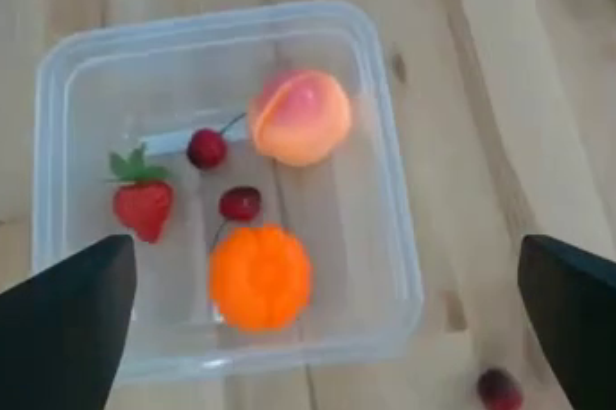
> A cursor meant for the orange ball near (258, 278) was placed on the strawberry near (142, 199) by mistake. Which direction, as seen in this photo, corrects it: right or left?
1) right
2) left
1
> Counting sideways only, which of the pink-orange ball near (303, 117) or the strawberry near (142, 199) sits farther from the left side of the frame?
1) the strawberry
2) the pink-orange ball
2
